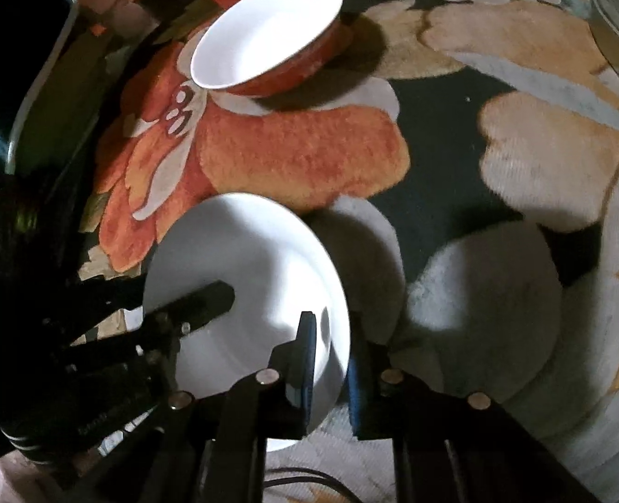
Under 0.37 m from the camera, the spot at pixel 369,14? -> yes
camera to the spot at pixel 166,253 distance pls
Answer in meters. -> Roughly 0.138 m.
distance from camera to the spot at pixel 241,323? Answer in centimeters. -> I'd estimate 16.0 cm.
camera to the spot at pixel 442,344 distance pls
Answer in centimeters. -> About 12.2 cm from the camera.
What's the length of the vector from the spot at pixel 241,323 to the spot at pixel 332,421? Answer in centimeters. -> 7.7 cm or so.
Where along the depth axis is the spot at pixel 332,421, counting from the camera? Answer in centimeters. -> Roughly 13.8 cm from the viewpoint.
